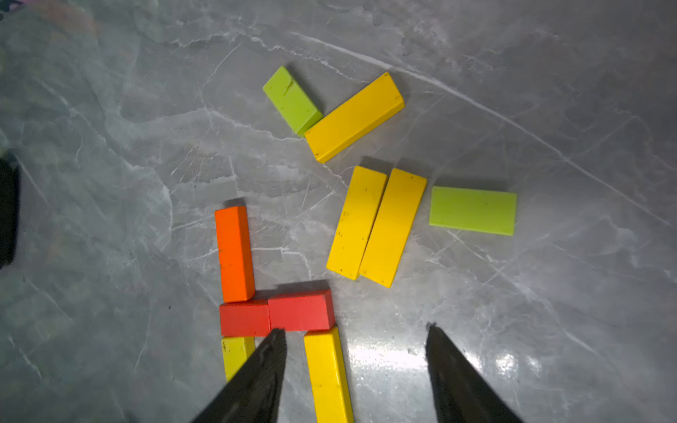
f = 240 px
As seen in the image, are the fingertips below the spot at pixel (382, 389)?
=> No.
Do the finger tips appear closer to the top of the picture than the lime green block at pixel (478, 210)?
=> No.
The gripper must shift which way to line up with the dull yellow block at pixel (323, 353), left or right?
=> left
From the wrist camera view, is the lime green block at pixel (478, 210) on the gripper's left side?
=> No.
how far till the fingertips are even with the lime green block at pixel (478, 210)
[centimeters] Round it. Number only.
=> 10
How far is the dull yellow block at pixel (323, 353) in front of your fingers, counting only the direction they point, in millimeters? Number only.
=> 73
